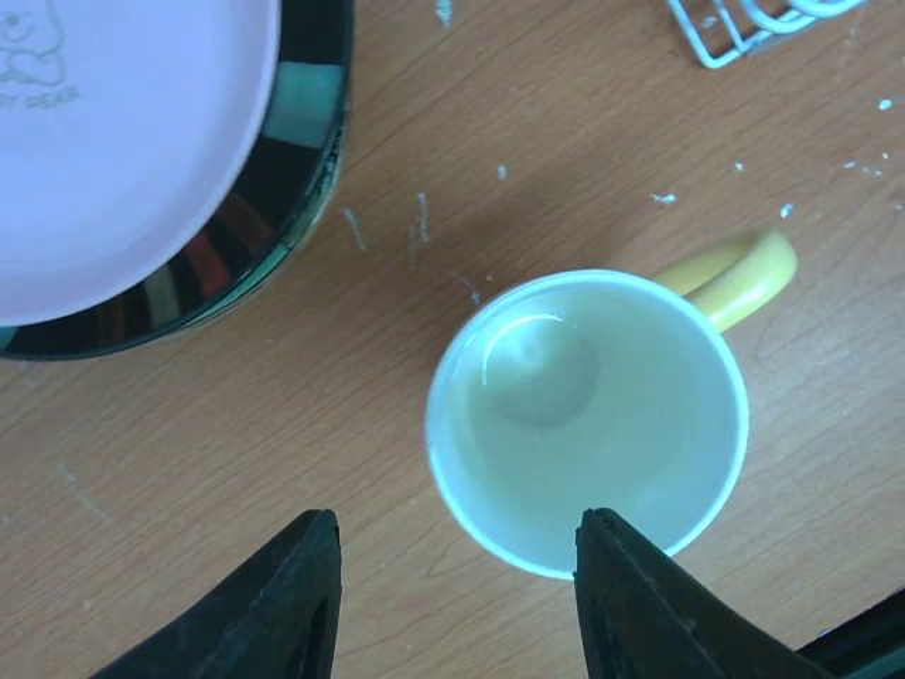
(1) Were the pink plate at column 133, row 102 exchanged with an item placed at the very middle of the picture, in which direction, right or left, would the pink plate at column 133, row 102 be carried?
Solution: Right.
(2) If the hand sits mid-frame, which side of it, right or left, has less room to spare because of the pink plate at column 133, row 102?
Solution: Left.
